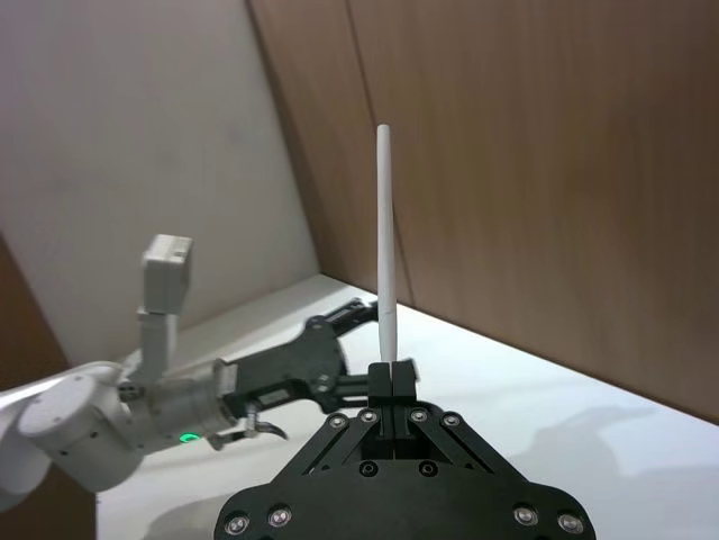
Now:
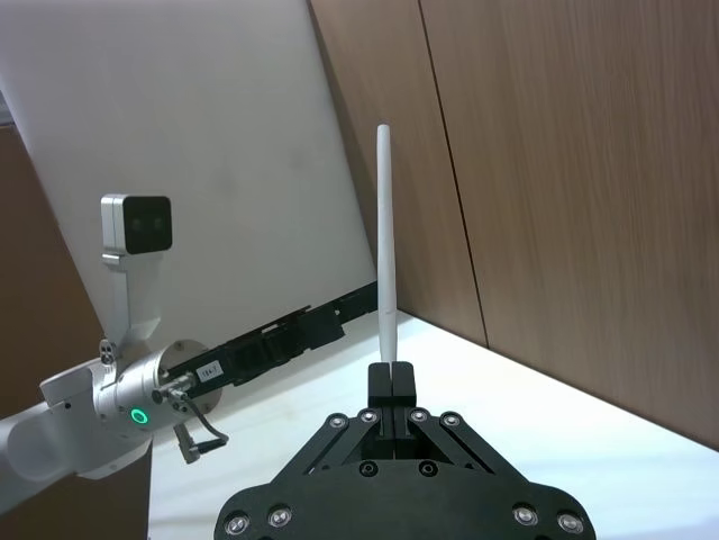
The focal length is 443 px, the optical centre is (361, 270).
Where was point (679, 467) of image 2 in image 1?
[555, 393]
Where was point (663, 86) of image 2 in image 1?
[539, 78]
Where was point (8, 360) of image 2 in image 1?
out of view
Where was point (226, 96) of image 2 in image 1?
[163, 69]
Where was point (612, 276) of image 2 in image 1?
[509, 239]
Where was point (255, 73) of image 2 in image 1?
[192, 47]
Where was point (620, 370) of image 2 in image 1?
[517, 320]
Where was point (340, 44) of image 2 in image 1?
[277, 22]
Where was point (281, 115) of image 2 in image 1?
[219, 90]
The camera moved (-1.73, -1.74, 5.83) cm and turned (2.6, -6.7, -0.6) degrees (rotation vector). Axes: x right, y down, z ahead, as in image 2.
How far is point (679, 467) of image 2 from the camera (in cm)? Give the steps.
Match in image 1: (555, 393)
Lens distortion: small
Without the rotation = (555, 393) rotated by (-2.6, 6.7, 0.6) degrees = (622, 426)
Disparity in x = 622 − 679 = -57 px
Pixels from centre = 622 − 361 = 261 px
Depth = (focal length × move right − pixels from centre × move ahead) ÷ disparity = (443 × (-1.73) − 261 × 5.83) ÷ (-57) = (-766.39 − 1521.63) ÷ (-57) = -2288.02 ÷ (-57) = 40.1 cm
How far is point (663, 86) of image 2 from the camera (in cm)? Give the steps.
Match in image 1: (539, 78)
Lens distortion: small
Without the rotation = (539, 78) rotated by (-2.6, 6.7, 0.6) degrees = (600, 94)
Disparity in x = 600 − 663 = -63 px
Pixels from centre = 600 − 361 = 239 px
Depth = (focal length × move right − pixels from centre × move ahead) ÷ disparity = (443 × (-1.73) − 239 × 5.83) ÷ (-63) = (-766.39 − 1393.37) ÷ (-63) = -2159.76 ÷ (-63) = 34.3 cm
